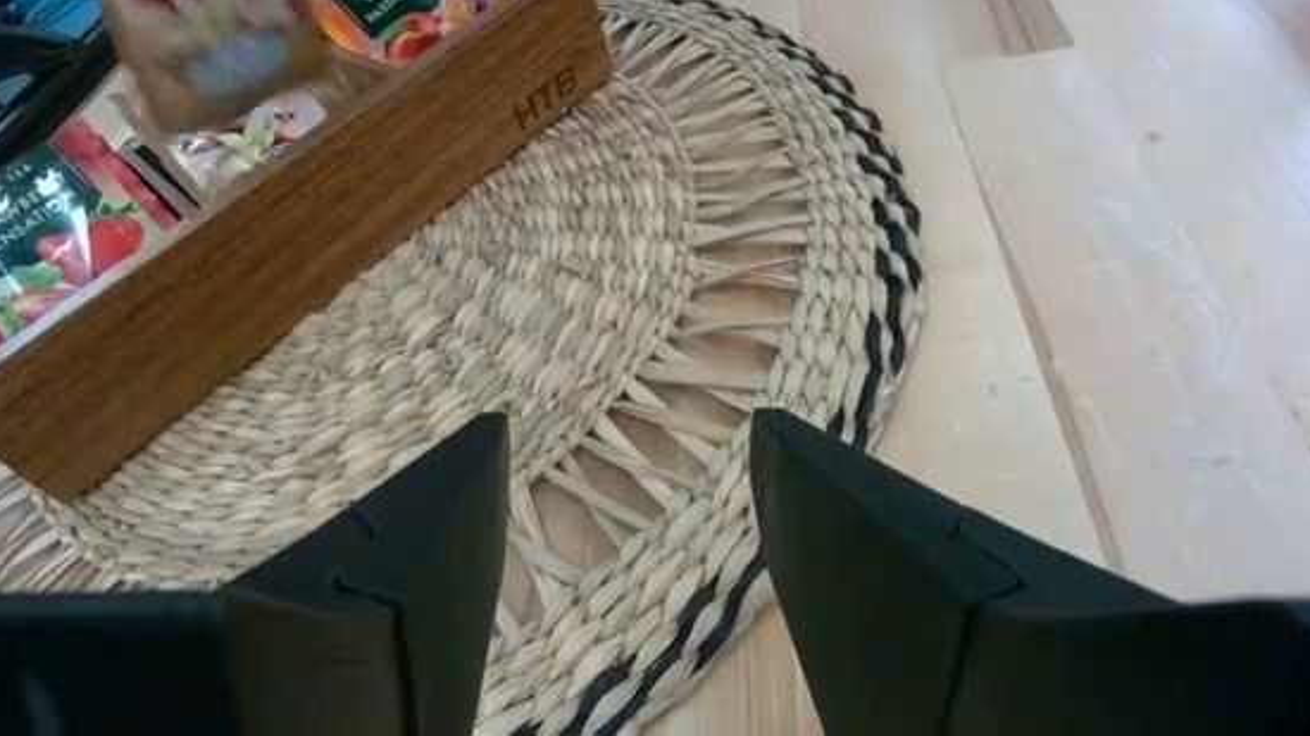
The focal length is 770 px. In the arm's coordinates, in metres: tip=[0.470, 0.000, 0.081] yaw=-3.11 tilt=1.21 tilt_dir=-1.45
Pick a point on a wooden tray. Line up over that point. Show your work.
Wooden tray: pixel (60, 401)
Spot straight below the gripper: (702, 670)
Gap right in the picture: about -0.164 m
Gap up in the picture: about 0.075 m
Picture right, in the arm's axes = (cos(yaw), sin(yaw)) = (cos(-3.11), sin(-3.11)) = (-1.000, -0.032)
Picture up, in the arm's axes = (-sin(yaw), cos(yaw)) = (0.032, -1.000)
Move = gap right * picture right + gap up * picture up = -0.164 * (-1.000, -0.032) + 0.075 * (0.032, -1.000) = (0.166, -0.070) m
New position = tip + move = (0.470, 0.000) + (0.166, -0.070) = (0.636, -0.070) m
Distance to move = sqrt(0.166^2 + (-0.070)^2) = 0.180 m
Lined up already (within 0.02 m)? 0.180 >= 0.02, so no
